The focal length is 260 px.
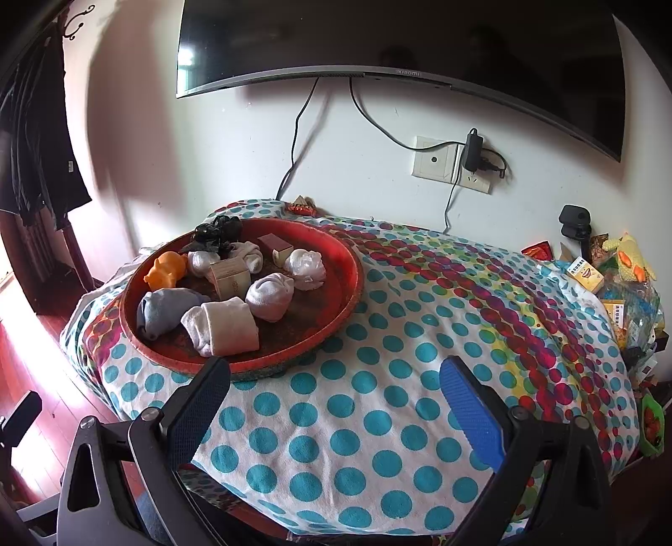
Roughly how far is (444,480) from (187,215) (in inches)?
32.78

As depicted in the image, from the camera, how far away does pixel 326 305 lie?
32.1 centimetres

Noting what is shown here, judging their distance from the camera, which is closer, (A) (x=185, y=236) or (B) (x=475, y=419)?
(B) (x=475, y=419)

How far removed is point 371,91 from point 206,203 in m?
0.509

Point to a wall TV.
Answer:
(399,38)

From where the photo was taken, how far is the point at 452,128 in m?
0.398

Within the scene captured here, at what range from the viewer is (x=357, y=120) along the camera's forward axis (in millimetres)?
439

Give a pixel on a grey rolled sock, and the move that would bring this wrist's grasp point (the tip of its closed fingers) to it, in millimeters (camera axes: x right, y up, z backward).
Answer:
(164,308), offset (-192, 10, -114)

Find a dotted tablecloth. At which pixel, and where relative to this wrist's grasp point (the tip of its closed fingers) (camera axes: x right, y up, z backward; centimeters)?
[378,420], offset (3.6, -8.1, -7.2)

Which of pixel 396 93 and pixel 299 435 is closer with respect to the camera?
pixel 299 435

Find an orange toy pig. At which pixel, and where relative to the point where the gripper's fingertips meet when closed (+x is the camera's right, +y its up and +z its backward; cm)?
[167, 267], offset (-22.5, 6.0, -16.4)

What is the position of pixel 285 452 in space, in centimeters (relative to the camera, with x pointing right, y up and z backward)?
(-4.0, -13.3, -17.3)

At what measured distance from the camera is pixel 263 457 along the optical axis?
0.547 feet

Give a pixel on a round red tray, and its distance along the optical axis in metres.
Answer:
[353, 269], 0.337 metres

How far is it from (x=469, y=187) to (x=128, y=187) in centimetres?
105.7

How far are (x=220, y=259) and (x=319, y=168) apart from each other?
0.304 m

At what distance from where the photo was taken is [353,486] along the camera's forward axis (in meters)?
0.152

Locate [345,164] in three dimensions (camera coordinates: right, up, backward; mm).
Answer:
(21, 252, -501)

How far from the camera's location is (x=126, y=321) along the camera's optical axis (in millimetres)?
214

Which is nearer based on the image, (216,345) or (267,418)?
(267,418)

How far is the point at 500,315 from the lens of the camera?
0.319m

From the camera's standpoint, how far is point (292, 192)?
1.853 ft

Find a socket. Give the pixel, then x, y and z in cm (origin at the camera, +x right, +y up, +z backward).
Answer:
(474, 180), at (28.4, 21.2, -44.0)
